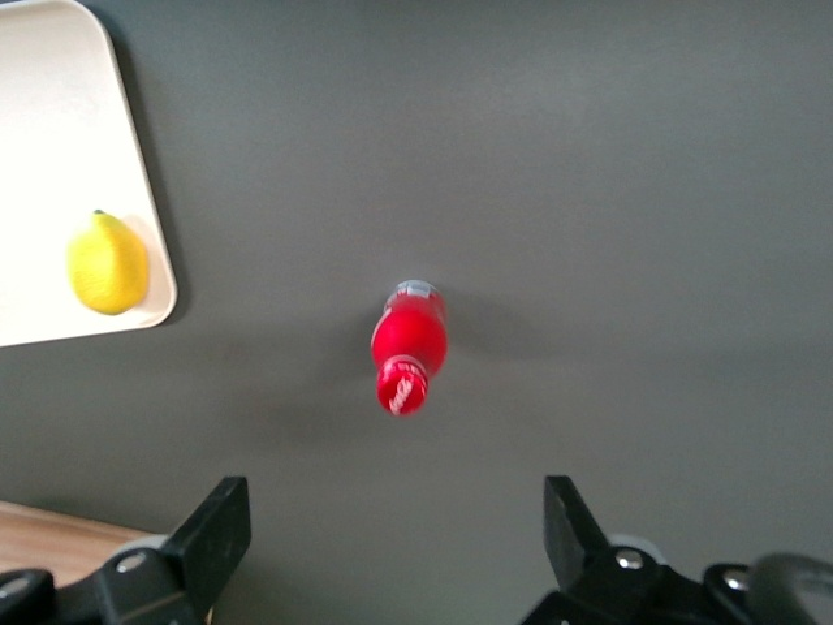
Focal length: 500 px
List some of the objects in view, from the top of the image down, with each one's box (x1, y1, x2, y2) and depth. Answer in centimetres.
- white tray: [0, 0, 177, 346]; 40.1 cm
- yellow lemon: [68, 211, 148, 315]; 38.7 cm
- red bottle: [371, 280, 448, 415]; 29.6 cm
- wooden board: [0, 501, 148, 587]; 47.5 cm

